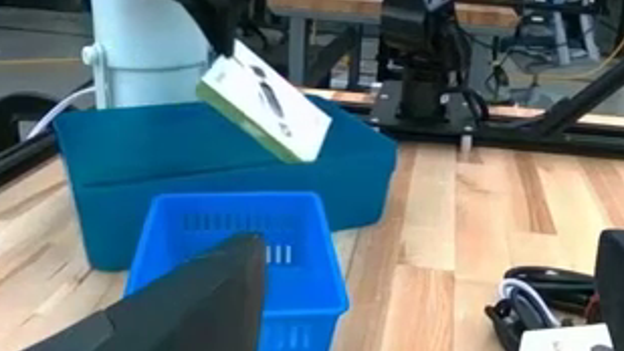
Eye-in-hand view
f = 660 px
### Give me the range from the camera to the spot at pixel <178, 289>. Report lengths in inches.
The spot at pixel <178, 289> sits about 3.3 in away.

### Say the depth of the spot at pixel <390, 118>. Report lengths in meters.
It's roughly 0.774 m from the lens.

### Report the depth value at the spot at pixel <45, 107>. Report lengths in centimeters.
72.4 cm or so.

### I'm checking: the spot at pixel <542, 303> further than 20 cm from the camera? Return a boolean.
true

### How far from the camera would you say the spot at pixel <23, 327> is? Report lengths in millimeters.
Close to 418 mm.

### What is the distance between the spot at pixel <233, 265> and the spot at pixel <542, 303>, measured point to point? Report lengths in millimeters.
About 342 mm apart.

